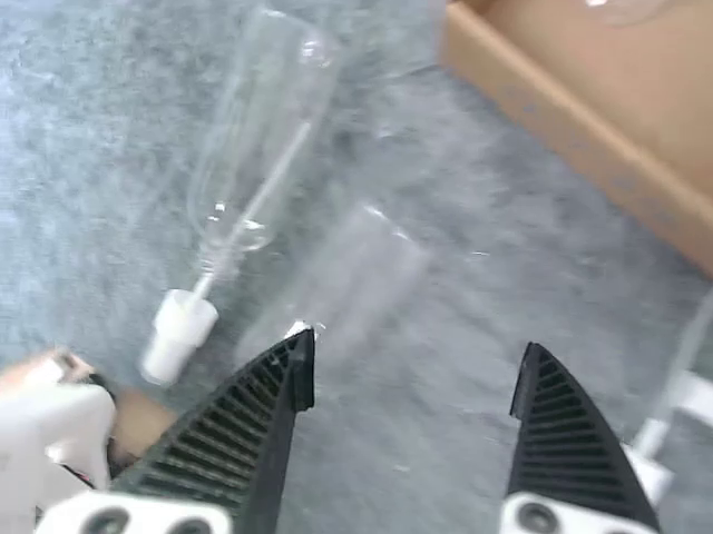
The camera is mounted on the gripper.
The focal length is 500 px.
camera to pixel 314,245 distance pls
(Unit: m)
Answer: 0.243
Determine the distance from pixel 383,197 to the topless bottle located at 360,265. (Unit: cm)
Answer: 3.4
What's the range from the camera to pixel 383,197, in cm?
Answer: 24.0
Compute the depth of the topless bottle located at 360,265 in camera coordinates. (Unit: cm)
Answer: 24.0
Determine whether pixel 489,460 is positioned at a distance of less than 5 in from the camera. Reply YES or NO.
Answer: NO
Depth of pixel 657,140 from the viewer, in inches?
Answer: 8.9
